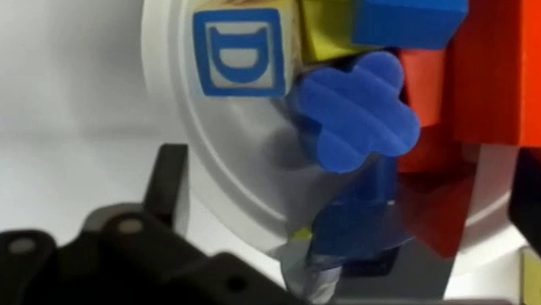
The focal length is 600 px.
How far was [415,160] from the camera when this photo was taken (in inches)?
8.35

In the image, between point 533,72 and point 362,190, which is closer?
point 533,72

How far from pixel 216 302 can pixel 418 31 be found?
11.5cm

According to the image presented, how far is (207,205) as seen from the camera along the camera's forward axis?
0.193 meters

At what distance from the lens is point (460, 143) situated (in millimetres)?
206

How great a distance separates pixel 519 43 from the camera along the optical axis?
0.173m

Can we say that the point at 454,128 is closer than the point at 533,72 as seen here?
No

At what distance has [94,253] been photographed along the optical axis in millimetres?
114

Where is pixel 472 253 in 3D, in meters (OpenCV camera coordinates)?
(0.062, 0.030, 0.194)

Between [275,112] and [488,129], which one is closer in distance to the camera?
[488,129]

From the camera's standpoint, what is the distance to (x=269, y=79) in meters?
0.186

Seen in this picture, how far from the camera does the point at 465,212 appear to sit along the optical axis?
0.197 metres

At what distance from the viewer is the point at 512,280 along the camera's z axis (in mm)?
261

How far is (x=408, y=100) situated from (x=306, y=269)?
0.063 meters

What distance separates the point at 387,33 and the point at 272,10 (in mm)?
35

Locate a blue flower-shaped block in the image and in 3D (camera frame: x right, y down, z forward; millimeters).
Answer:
(357, 110), at (27, -13, 188)

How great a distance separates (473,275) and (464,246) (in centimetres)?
7.5

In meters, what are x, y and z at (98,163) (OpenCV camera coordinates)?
(-0.072, 0.005, 0.250)
